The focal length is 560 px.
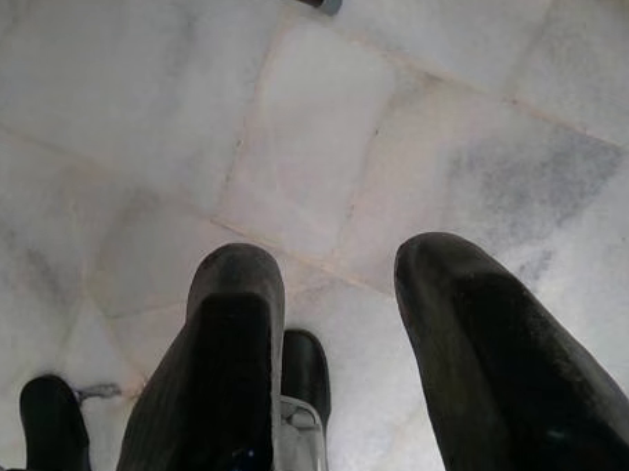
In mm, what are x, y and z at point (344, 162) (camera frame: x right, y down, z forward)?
(35, -84, 649)

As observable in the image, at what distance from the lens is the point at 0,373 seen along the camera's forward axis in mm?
660

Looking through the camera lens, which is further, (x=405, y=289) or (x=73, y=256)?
(x=73, y=256)

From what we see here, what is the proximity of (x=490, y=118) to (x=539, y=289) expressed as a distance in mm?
200

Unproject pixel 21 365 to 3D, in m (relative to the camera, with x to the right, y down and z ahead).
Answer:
(-0.361, 0.161, 0.659)

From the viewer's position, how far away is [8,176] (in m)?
0.675

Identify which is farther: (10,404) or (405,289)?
(10,404)

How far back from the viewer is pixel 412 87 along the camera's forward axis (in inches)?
25.58

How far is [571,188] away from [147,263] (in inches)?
19.41

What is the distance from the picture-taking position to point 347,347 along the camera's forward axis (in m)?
0.636

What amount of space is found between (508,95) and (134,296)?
0.491m

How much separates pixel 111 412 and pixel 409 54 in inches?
21.62

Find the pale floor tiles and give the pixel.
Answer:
(42, 95)

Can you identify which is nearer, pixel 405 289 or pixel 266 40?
pixel 405 289

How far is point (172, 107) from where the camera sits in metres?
0.667

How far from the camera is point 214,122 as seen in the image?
2.172ft

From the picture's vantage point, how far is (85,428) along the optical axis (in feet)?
2.127

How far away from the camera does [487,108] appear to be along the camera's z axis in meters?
0.644
